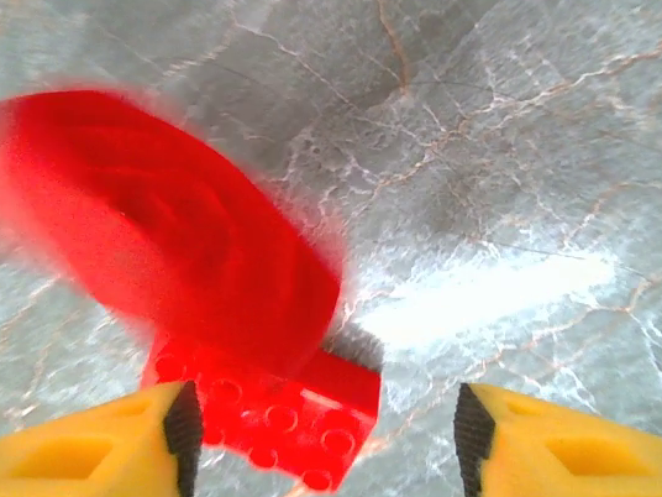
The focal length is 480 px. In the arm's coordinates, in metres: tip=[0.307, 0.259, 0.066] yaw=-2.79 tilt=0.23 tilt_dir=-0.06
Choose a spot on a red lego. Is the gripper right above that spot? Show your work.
Red lego: pixel (304, 427)
Spot straight below the gripper: (362, 294)
Gap right in the image ≈ -0.012 m
Gap up in the image ≈ -0.032 m
Image right, in the arm's axes = (cos(yaw), sin(yaw)) = (cos(-2.79), sin(-2.79)) = (-0.939, -0.344)
Image up, in the arm's axes = (-sin(yaw), cos(yaw)) = (0.344, -0.939)
Move = gap right × image right + gap up × image up = -0.012 × (-0.939, -0.344) + (-0.032) × (0.344, -0.939) = (0.000, 0.034) m
Goal = tip + move = (0.307, 0.259) + (0.000, 0.034) = (0.307, 0.293) m
Distance to move = √(0.000² + 0.034²) = 0.034 m
Lined up (within 0.02 m)? 0.034 ≥ 0.02, so no
